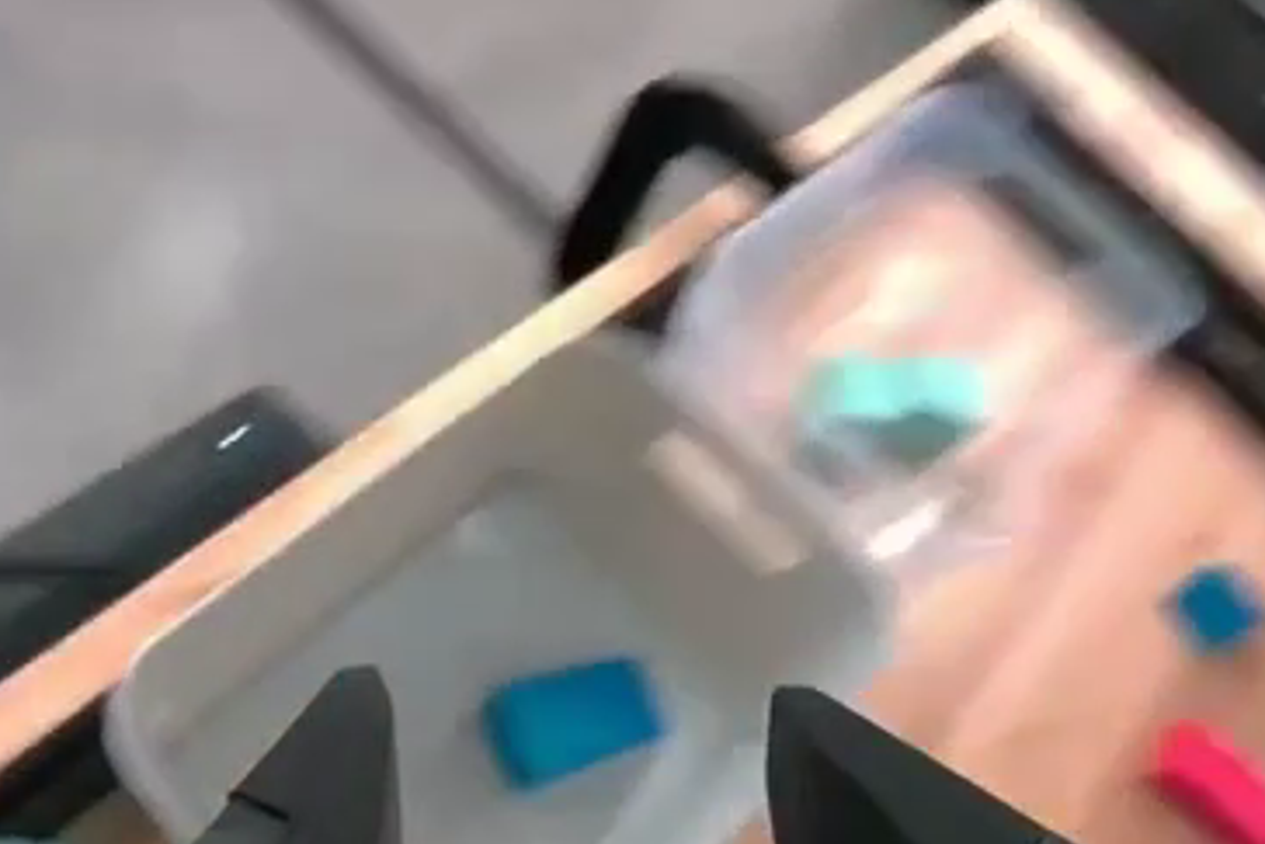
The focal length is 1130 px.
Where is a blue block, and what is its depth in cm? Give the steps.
Location: (571, 717)
Opposite edges: (554, 671), (590, 762)
Span in the image = √((590 - 554)² + (762 - 671)²) = 98 px
Actual span ≈ 3.0 cm
Distance from the camera = focal length × actual span / span in the image = 1130 × 3.0 / 98 = 34.6 cm
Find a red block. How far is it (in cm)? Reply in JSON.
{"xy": [1211, 779], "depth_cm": 43.0}
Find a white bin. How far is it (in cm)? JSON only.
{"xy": [578, 536], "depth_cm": 40.2}
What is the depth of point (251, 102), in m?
1.553
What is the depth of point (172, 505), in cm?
72.2
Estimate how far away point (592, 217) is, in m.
0.532
